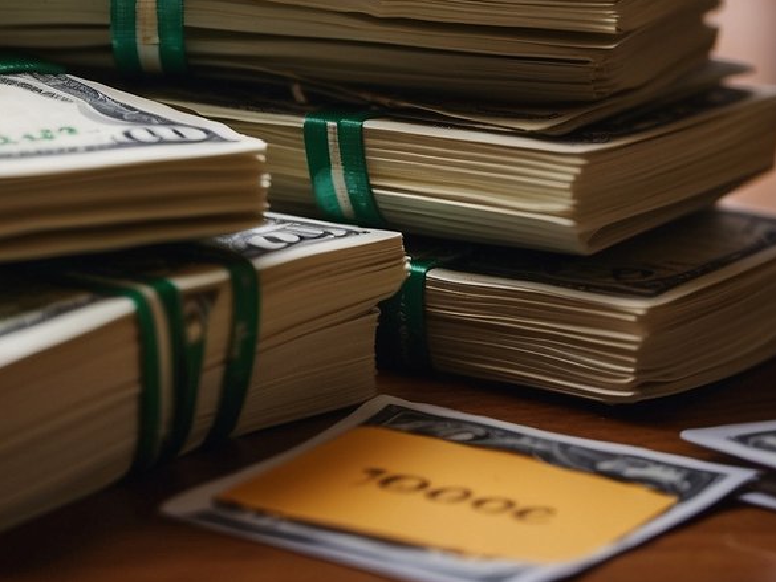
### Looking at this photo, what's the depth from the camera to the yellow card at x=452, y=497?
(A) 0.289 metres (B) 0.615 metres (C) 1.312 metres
(A) 0.289 metres

